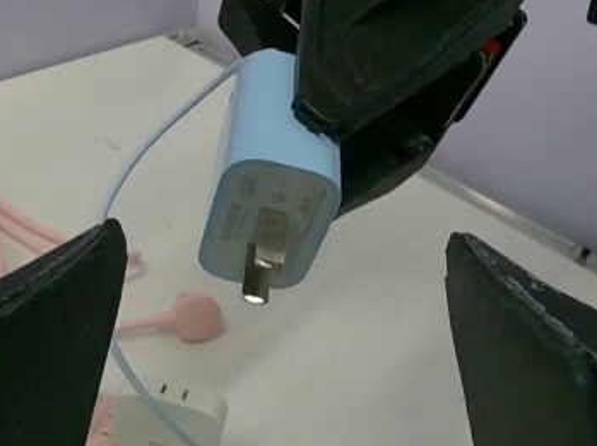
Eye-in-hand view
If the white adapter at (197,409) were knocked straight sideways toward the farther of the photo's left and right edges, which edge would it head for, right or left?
Right.
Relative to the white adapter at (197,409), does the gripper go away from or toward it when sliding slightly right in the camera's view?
Away from.
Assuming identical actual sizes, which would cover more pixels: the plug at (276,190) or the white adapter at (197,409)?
The plug.
